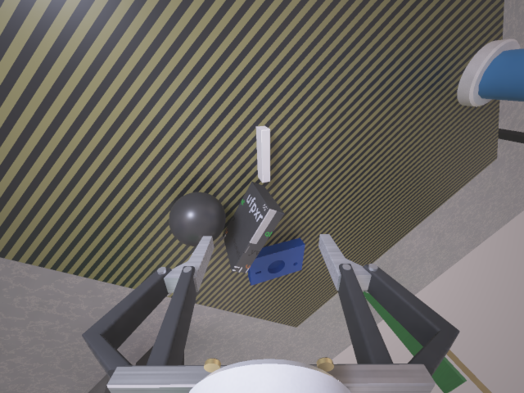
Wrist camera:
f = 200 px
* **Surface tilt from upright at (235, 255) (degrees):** 1
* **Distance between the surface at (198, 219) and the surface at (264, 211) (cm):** 7.3
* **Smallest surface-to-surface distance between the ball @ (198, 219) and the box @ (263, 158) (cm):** 6.0
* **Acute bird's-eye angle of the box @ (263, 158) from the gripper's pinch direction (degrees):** 90
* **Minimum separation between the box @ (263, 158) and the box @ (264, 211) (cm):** 0.9
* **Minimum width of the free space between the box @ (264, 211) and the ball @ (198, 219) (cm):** 2.3
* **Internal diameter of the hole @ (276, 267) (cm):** 3.5
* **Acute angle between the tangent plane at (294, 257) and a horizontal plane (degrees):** 1
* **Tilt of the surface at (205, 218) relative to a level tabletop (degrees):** 38
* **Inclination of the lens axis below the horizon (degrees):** 54
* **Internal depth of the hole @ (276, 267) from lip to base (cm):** 1.2
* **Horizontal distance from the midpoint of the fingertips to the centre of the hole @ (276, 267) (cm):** 20.4
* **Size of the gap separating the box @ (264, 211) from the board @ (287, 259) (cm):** 4.4
